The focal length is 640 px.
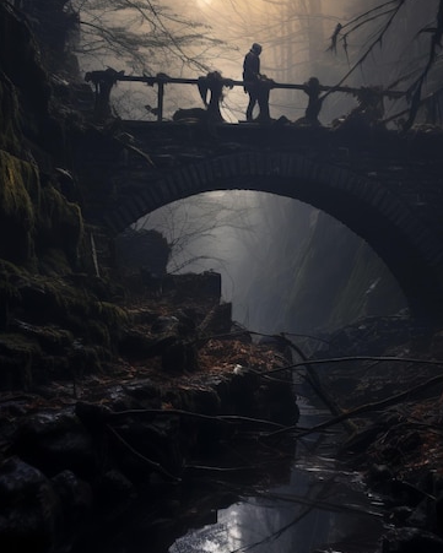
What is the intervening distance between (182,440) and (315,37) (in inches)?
1476

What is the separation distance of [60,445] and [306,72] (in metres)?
42.9

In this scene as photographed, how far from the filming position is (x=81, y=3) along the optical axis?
19309mm

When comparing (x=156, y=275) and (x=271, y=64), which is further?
(x=271, y=64)

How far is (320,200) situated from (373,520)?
10.6 metres

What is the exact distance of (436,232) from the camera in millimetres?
14206

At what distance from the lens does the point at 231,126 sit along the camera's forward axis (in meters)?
13.3

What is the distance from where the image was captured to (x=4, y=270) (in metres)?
7.07

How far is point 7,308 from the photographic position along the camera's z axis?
6.68m

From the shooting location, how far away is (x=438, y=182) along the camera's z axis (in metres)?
14.3

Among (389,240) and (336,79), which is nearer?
(389,240)

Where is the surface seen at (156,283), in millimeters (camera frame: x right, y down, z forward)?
(-1494, 162, 14770)

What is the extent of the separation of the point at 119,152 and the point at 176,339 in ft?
18.1

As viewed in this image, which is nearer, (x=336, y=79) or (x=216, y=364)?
(x=216, y=364)

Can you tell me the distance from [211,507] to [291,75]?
44103mm

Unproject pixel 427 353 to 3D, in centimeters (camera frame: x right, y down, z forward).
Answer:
(445, 167, 1363)

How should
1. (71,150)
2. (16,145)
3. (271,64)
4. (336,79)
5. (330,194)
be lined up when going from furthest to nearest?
(271,64), (336,79), (330,194), (71,150), (16,145)

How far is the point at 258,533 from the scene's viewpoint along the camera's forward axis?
493 centimetres

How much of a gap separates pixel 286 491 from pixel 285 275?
120 ft

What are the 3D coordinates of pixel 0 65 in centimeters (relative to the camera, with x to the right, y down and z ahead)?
(-346, -331, 997)

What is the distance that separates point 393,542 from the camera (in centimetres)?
417

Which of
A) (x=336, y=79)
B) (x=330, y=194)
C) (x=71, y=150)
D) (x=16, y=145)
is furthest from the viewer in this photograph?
(x=336, y=79)

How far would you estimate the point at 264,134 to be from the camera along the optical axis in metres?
13.5
